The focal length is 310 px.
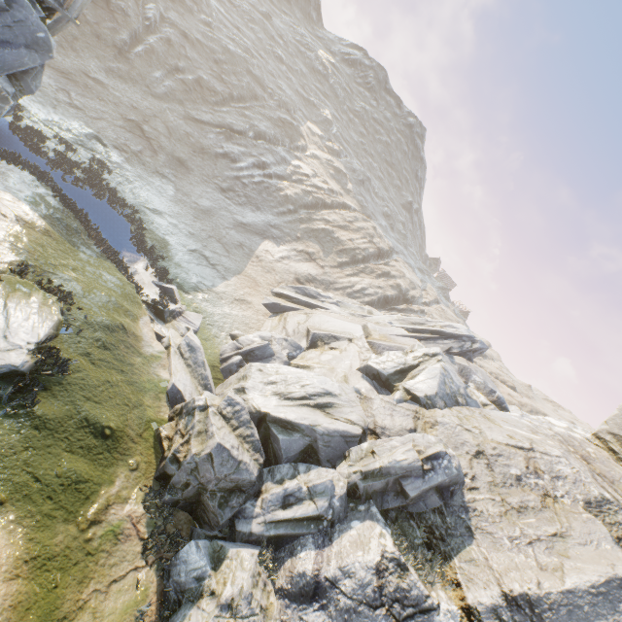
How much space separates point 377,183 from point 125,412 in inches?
3029

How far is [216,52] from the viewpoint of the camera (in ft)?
131

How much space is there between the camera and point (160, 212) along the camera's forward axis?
22.7 m

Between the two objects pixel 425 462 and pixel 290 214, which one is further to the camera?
pixel 290 214

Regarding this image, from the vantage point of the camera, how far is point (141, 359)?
12039 mm

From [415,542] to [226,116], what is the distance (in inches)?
1659

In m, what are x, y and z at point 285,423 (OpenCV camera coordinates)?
(-1.00, 4.37, 12.10)

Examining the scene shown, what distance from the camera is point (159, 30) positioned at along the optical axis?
32.9m

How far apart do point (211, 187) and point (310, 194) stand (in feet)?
49.3

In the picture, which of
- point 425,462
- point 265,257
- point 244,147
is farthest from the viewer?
point 244,147

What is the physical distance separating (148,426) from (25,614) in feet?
17.2

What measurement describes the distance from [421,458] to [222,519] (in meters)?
6.98

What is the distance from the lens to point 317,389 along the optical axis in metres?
14.6

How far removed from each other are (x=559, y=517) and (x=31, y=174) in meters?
25.8

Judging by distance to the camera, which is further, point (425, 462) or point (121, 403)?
point (425, 462)

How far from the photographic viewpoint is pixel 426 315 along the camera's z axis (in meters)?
40.6

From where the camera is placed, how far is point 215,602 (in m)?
7.35

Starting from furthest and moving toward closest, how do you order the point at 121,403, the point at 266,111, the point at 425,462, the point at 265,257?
1. the point at 266,111
2. the point at 265,257
3. the point at 425,462
4. the point at 121,403

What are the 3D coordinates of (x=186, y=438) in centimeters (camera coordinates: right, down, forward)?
(-396, 405, 986)

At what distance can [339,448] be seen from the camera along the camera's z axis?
12617 mm

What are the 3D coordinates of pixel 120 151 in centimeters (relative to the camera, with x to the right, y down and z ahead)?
(-1388, -1168, 2272)

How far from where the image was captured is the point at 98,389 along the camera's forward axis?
945cm

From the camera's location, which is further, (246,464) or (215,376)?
(215,376)
